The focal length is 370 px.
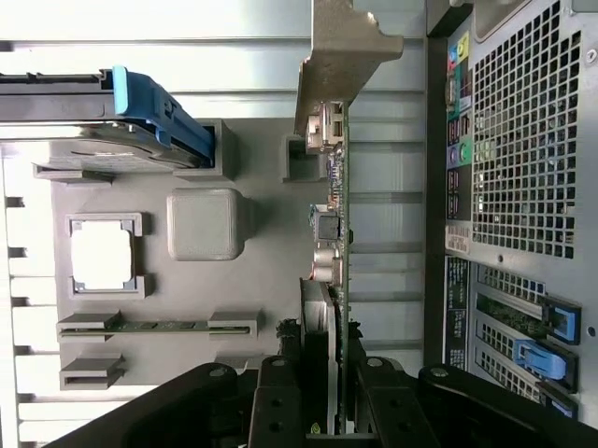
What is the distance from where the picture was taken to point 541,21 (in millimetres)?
168

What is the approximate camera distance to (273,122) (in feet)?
0.929

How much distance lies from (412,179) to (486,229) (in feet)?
0.271

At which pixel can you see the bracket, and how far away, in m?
[348, 51], 0.100 m

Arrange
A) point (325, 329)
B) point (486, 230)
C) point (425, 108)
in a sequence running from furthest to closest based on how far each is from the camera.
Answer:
point (425, 108) > point (486, 230) > point (325, 329)

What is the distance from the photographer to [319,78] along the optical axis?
0.116 m

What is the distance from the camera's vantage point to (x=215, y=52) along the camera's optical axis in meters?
0.283

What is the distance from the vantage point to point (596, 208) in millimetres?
138

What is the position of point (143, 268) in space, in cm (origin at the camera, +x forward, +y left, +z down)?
(28.6, 12.0, 3.1)

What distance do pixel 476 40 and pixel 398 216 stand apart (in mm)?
129

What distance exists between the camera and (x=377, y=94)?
28.5cm

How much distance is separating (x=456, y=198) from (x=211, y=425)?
0.731ft

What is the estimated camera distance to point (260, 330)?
291mm

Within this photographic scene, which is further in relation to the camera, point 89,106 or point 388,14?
point 388,14

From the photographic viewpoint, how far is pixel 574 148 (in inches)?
6.01

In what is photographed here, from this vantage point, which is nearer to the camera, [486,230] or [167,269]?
[486,230]

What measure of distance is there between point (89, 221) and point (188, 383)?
22.1 cm

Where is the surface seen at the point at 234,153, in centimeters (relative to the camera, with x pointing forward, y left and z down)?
(27.5, 4.8, -5.6)

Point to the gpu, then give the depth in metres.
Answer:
(340, 245), 0.140 metres
